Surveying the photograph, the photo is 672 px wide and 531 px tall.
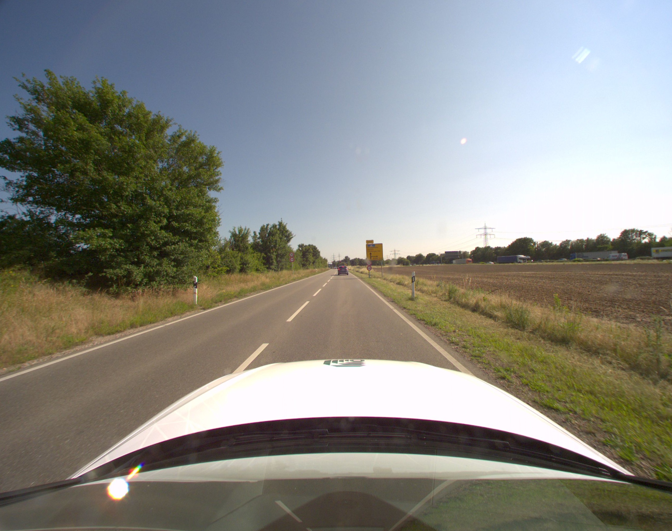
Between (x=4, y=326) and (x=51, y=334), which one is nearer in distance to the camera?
(x=4, y=326)

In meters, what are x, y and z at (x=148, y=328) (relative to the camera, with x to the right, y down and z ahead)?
(-4.97, 1.65, 6.50)

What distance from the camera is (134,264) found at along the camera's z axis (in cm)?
1054

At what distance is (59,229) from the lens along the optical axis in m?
11.0

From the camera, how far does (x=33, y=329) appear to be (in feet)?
18.0

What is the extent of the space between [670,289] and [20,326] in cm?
2395

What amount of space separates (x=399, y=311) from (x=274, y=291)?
9.66m

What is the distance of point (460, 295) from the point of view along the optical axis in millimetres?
9818

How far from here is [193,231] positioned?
11.7 m

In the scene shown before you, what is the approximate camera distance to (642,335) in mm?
4481

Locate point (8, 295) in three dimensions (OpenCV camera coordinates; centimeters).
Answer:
(-860, 80, 651)

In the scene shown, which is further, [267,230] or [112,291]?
[267,230]

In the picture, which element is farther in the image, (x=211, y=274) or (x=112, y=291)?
(x=211, y=274)

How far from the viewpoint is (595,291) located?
13.1 metres

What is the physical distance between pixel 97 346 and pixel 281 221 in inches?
1206

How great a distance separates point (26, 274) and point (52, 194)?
446 centimetres

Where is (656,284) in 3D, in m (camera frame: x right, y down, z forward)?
(17.53, 1.10, 13.94)

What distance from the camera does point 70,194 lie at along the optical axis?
9.84m

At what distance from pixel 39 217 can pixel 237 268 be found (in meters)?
11.3

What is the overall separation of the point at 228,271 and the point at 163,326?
47.9 feet

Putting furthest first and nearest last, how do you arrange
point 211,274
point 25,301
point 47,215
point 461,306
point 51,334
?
1. point 211,274
2. point 47,215
3. point 461,306
4. point 25,301
5. point 51,334

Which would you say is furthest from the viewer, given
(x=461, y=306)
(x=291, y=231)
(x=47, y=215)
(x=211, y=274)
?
(x=291, y=231)

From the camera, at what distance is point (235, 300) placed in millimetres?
12298
